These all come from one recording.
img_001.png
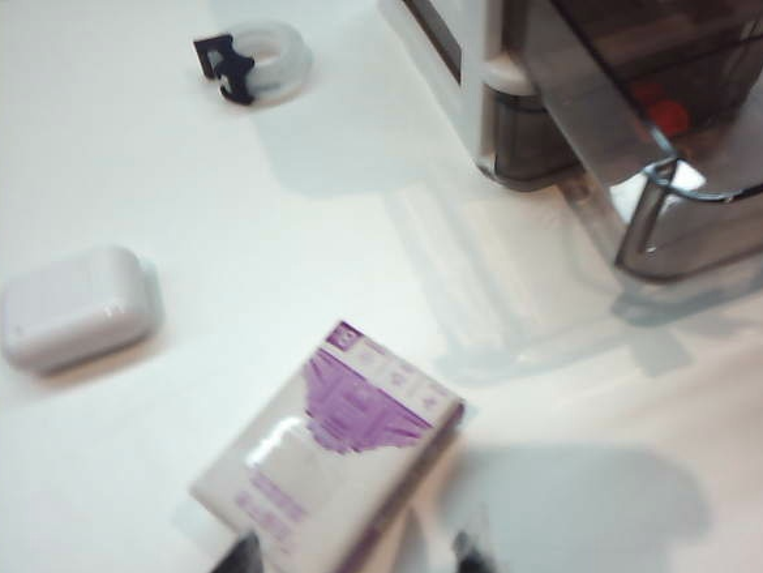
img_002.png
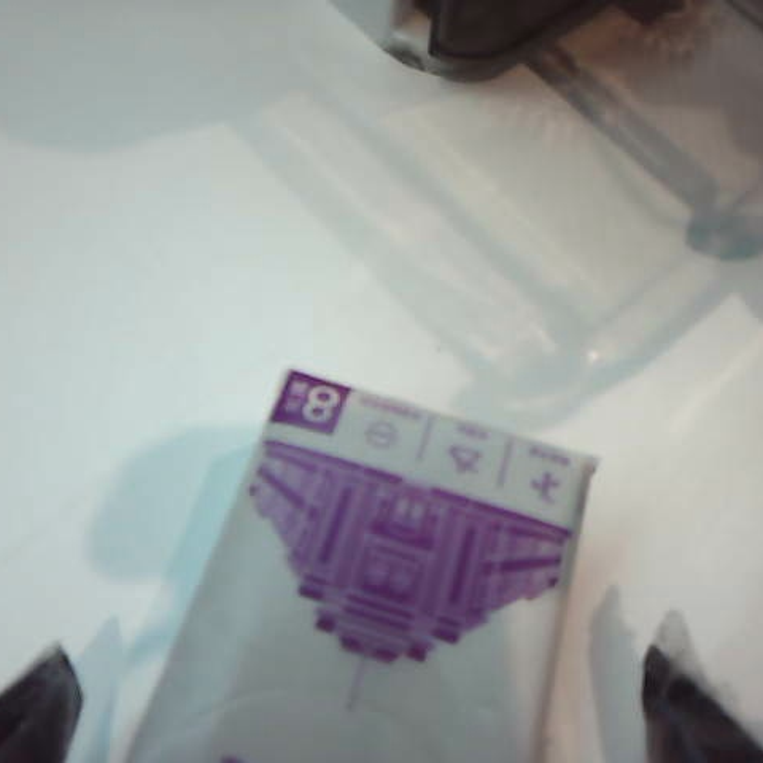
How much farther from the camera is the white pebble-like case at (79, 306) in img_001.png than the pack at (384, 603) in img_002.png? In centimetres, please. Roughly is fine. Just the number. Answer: 13
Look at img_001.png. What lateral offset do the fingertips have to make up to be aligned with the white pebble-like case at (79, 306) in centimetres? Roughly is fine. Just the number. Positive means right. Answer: -12
